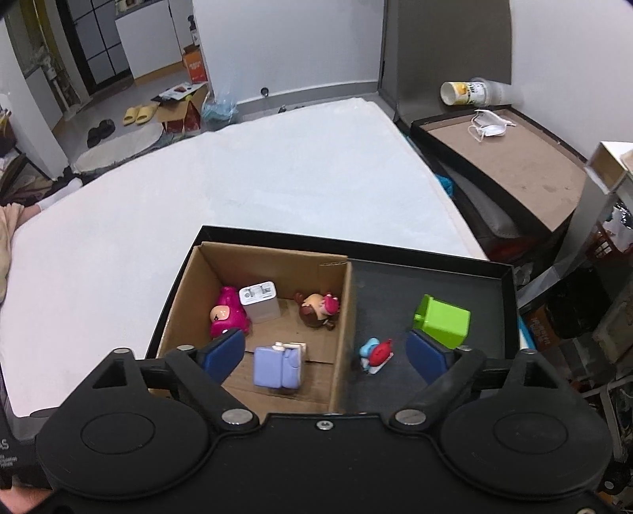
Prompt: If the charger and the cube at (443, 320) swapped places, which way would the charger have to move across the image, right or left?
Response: right

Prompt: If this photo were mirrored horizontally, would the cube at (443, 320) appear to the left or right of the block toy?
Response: left

